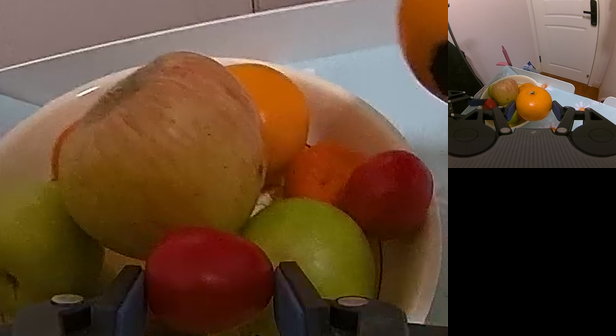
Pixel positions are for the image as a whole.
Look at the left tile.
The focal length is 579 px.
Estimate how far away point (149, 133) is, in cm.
16.6
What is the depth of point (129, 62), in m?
0.30
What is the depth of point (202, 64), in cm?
18.8
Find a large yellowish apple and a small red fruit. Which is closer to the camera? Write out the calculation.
Large yellowish apple: pixel (163, 151), depth ≈ 16.5 cm
Small red fruit: pixel (208, 288), depth ≈ 13.9 cm
Compare the depths: 13.9 < 16.5
Answer: small red fruit
